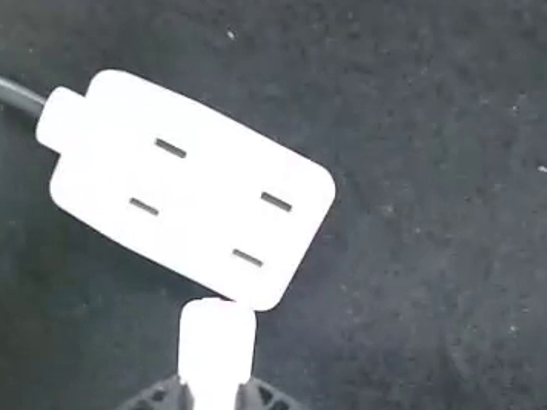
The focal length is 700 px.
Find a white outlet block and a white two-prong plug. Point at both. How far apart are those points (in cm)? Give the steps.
White outlet block: at (182, 197), depth: about 13.1 cm
White two-prong plug: at (215, 373), depth: about 13.3 cm
Gap in the image plane: about 3.4 cm
Depth gap = 13.3 - 13.1 = 0.2 cm
Distance = sqrt(gap in the image plane^2 + depth gap^2) = sqrt(3.4^2 + 0.2^2) = 3.4 cm
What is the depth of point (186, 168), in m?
0.130
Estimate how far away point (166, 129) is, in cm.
12.9
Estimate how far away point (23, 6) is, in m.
0.136
